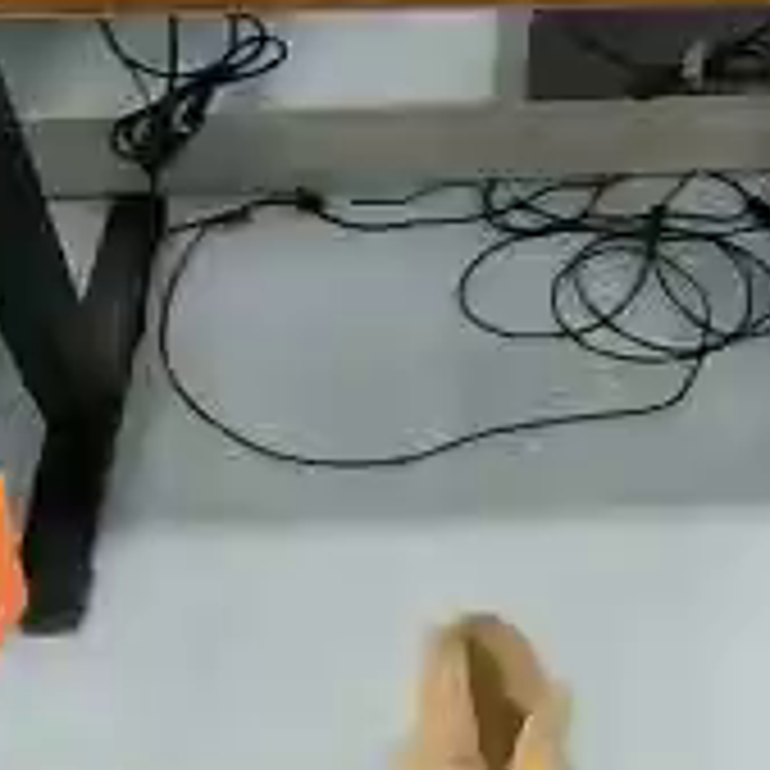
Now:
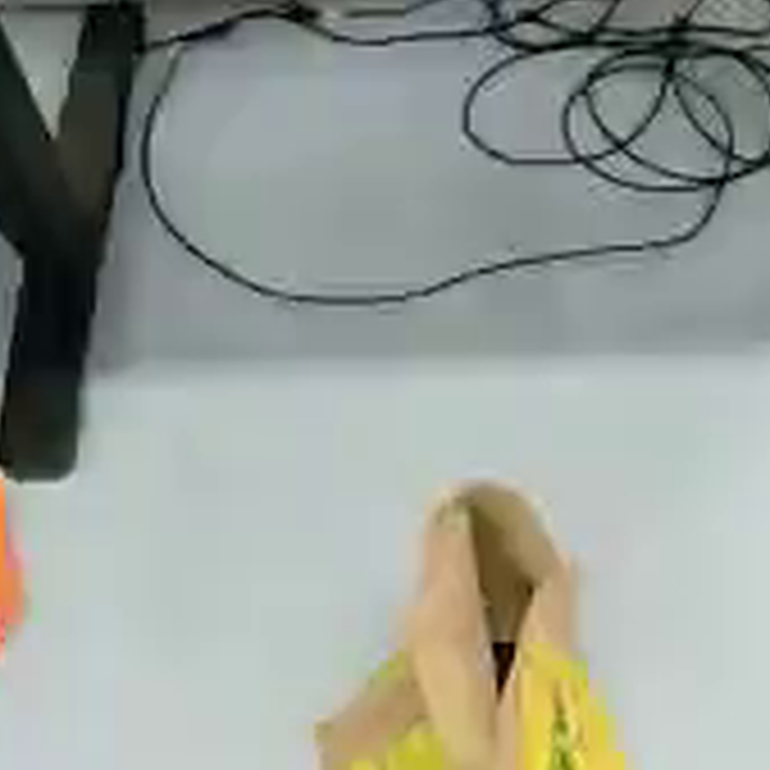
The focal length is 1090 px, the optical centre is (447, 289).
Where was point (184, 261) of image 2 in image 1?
[196, 426]
